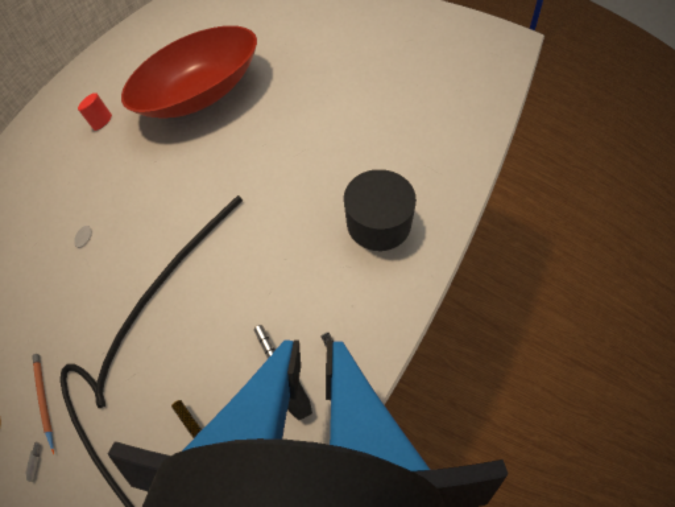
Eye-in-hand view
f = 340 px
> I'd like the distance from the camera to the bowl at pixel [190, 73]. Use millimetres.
323 mm
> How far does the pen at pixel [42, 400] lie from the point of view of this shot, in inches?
6.8 in
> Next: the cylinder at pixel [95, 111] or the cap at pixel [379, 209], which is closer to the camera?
the cap
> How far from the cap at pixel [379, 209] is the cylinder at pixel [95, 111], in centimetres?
34.5 cm
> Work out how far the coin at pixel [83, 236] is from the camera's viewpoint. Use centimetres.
23.9 cm
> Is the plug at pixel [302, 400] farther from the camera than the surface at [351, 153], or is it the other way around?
the surface at [351, 153]
